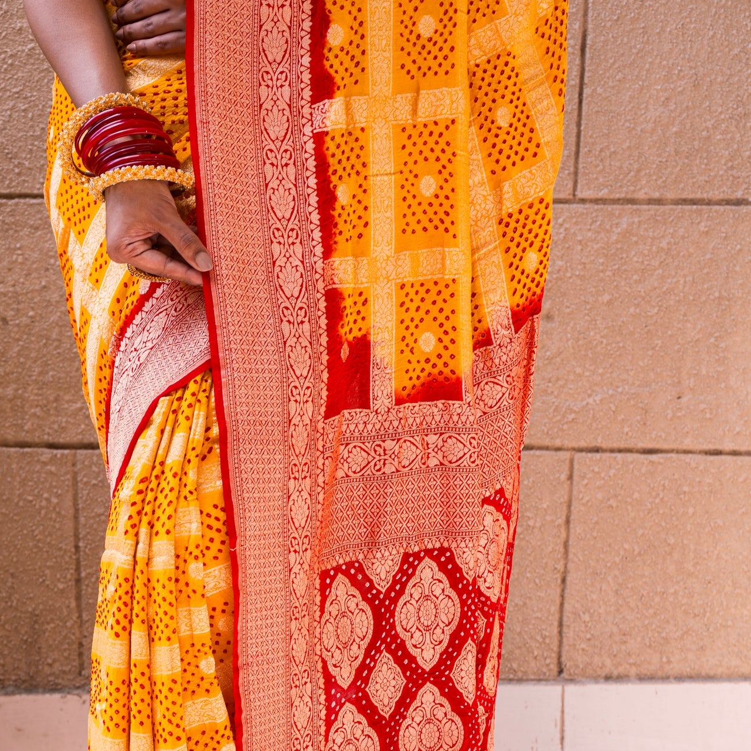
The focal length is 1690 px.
### Guess how far the maroon bangle @ (123,141) is from the lens. (Unit: m)
approximately 1.31 m

### Can u tell how long the maroon bangle @ (123,141) is
(Unit: m)
approximately 0.08 m

